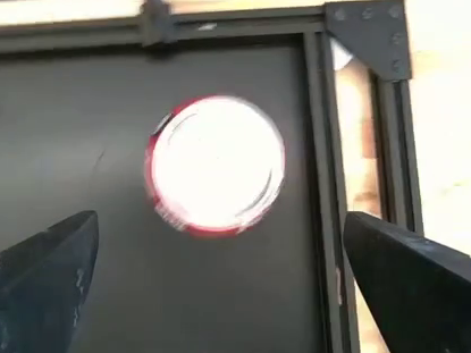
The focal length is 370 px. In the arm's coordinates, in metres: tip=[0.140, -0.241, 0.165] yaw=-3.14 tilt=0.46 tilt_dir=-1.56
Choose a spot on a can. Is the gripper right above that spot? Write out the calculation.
Can: pixel (216, 166)
Where the gripper would land: (211, 220)
Offset right in the image: about 0.002 m
Offset up in the image: about 0.022 m
Image right, in the arm's axes = (cos(yaw), sin(yaw)) = (cos(-3.14), sin(-3.14)) = (-1.000, -0.002)
Image up, in the arm's axes = (-sin(yaw), cos(yaw)) = (0.002, -1.000)
Move = offset right * image right + offset up * image up = 0.002 * (-1.000, -0.002) + 0.022 * (0.002, -1.000) = (-0.002, -0.022) m
Target = tip + move = (0.140, -0.241) + (-0.002, -0.022) = (0.138, -0.263) m
Distance to move = sqrt((-0.002)^2 + (-0.022)^2) = 0.022 m
Lined up (within 0.02 m)? 0.022 >= 0.02, so no
